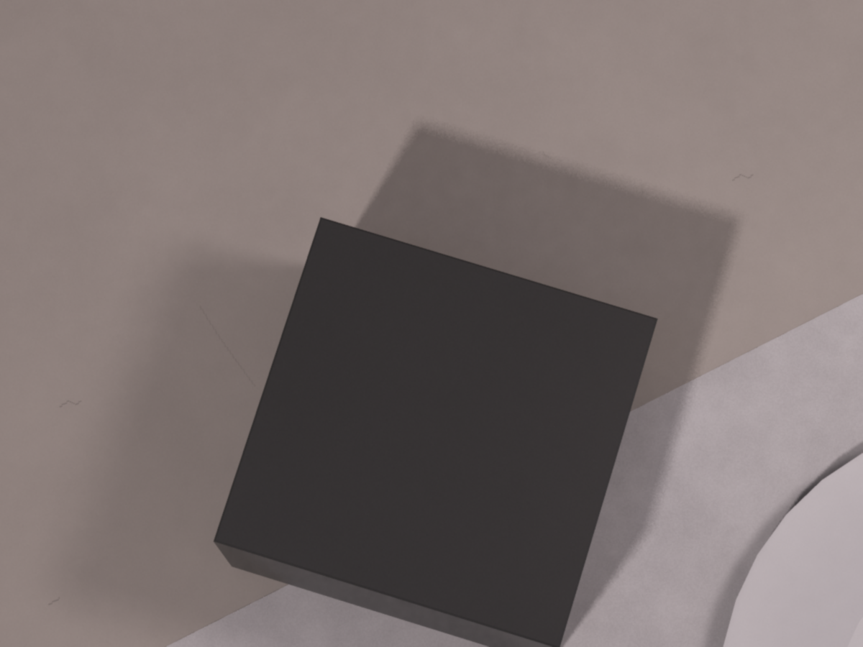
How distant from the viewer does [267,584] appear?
1008 mm

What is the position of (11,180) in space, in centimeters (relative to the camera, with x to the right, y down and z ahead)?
(-17.9, -6.1, 104.4)

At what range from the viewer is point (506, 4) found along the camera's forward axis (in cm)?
106.1

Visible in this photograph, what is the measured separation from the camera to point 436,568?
0.922 metres

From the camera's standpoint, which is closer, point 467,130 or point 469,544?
point 469,544

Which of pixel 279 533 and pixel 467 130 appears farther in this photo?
pixel 467 130

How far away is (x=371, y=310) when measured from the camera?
94.3 centimetres

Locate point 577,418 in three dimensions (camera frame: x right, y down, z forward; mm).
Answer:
(56, 36, 934)

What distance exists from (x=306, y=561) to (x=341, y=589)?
39 mm

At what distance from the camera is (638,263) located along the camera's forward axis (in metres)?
1.036

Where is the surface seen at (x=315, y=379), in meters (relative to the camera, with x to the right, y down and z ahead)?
(-0.045, 0.022, 0.937)

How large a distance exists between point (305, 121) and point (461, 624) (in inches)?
9.40

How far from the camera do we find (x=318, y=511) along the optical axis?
0.927 m

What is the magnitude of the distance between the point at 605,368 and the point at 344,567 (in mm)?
125

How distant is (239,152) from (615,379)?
0.211 m

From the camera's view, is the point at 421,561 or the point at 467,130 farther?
the point at 467,130

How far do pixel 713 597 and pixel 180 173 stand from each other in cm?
28.7

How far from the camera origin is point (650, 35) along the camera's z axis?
1.058m

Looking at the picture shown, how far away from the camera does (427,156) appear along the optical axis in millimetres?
1046

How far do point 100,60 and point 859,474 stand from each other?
1.206ft

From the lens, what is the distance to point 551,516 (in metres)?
0.926
